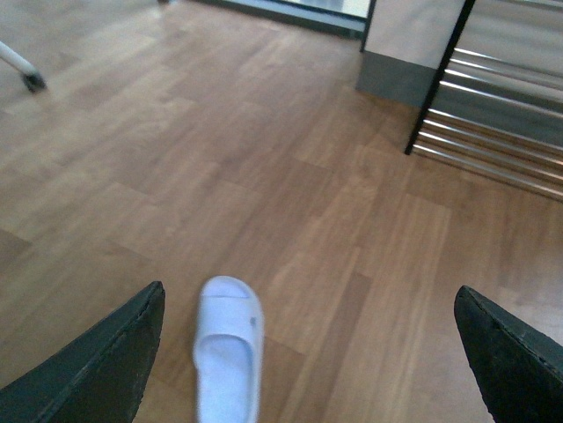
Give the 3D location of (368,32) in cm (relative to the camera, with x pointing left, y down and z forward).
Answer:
(-21.9, -46.5, 88.3)

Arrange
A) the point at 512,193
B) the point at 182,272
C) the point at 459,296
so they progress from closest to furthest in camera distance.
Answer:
the point at 459,296, the point at 182,272, the point at 512,193

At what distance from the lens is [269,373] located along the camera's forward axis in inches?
20.23

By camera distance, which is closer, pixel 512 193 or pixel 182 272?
pixel 182 272

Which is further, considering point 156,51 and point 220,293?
point 156,51

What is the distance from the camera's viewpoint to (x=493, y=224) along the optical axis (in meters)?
0.702

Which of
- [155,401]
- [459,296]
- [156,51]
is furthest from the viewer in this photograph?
[156,51]

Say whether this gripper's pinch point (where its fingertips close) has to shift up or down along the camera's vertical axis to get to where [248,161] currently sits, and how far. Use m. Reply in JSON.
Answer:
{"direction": "up", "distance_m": 0.145}

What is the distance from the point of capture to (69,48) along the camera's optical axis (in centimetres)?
111.0

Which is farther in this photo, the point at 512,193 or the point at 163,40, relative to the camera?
the point at 163,40

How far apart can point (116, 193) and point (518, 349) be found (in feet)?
2.494

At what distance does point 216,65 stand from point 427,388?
1009mm

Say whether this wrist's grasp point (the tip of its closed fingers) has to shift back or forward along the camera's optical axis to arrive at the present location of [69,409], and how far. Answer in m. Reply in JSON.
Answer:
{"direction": "back", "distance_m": 0.040}

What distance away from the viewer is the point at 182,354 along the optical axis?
1.744 feet

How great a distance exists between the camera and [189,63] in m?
1.084

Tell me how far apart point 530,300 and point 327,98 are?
0.682 m

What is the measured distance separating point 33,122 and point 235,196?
567 millimetres

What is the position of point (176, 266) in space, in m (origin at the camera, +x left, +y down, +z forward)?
(0.188, 0.091, 0.624)

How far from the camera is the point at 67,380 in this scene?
6.2cm

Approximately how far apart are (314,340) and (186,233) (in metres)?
0.309

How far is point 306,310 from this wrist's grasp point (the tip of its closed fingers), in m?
0.498

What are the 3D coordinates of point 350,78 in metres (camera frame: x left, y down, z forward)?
(-0.209, -0.415, 1.061)

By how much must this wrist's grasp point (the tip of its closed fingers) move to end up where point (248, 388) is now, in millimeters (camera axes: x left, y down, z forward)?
(55, 221, 392)

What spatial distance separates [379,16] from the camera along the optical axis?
84.4cm

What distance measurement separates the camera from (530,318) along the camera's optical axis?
57.8cm

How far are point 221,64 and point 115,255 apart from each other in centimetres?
71.8

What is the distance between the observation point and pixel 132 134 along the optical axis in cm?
84.3
